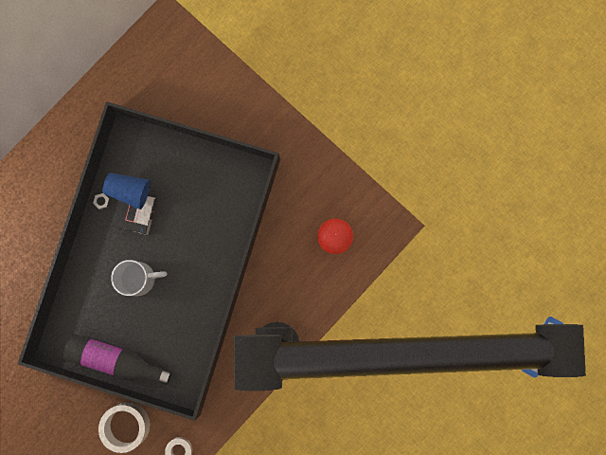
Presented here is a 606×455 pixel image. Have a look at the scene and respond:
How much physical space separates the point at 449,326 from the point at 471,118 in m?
0.688

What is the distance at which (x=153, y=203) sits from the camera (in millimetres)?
1651

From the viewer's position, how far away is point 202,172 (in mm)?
1679

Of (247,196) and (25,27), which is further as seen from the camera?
(247,196)

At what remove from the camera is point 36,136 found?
5.573ft

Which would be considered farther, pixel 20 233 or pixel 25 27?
pixel 20 233

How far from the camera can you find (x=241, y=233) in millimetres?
1664

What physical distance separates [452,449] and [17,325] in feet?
4.552

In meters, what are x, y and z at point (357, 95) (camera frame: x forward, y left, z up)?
(2.447, -0.181, 0.439)

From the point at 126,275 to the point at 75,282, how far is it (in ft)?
0.386

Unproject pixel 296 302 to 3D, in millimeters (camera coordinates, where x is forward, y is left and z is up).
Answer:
(1649, 14, -169)

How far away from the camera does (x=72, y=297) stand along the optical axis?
1657 mm

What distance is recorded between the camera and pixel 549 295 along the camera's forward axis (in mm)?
2369

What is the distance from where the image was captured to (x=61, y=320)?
5.421ft

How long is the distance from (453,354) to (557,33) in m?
1.640

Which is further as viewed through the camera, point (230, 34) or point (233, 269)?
point (230, 34)

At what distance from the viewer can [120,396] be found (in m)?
1.562

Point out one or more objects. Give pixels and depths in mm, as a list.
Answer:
- cup (127,189): 1583 mm
- mug (133,278): 1655 mm
